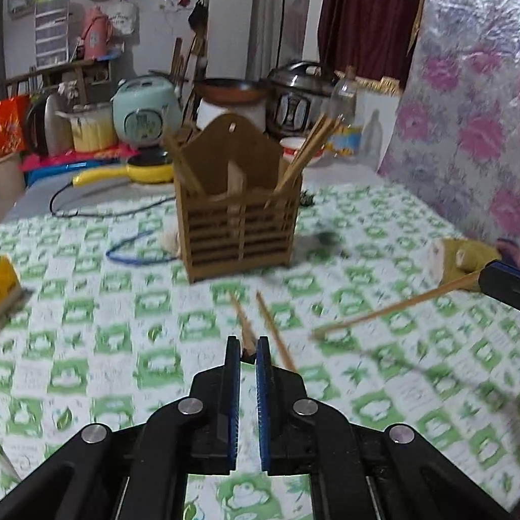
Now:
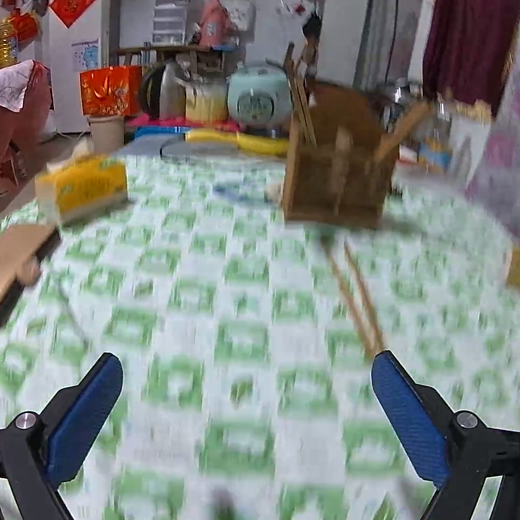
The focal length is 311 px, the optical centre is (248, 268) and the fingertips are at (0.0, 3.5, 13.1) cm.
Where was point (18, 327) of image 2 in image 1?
out of view
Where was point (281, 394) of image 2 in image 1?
[223, 507]
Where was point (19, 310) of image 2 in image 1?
out of view
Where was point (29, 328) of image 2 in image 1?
out of view
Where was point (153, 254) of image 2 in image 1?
[62, 369]
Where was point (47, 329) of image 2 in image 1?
out of view
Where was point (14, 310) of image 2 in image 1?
out of view
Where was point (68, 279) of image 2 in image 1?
out of view
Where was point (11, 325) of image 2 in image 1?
out of view
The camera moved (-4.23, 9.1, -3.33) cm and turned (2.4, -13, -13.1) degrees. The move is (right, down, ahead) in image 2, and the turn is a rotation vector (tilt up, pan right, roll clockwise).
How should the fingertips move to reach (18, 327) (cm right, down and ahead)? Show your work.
Same point in image 1: out of view, so can't triangulate
Estimated depth ≈ 21.4 cm
Right of the camera ≈ -20.1 cm
Down from the camera ≈ 5.1 cm
Offset = (right, down, depth) - fingertips = (-20.1, 5.1, 21.4) - (0.0, 3.5, 13.1) = (-20.1, 1.6, 8.3) cm
If I closed now, would that point be between the fingertips? no
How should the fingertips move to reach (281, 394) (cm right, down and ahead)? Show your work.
Same point in image 1: (223, 507)
Lens distortion: too large to triangulate
Estimated depth ≈ 20.9 cm
Right of the camera ≈ 2.4 cm
Down from the camera ≈ 9.0 cm
Offset = (right, down, depth) - fingertips = (2.4, 9.0, 20.9) - (0.0, 3.5, 13.1) = (2.4, 5.5, 7.8) cm
If I closed now, would that point be between the fingertips? no
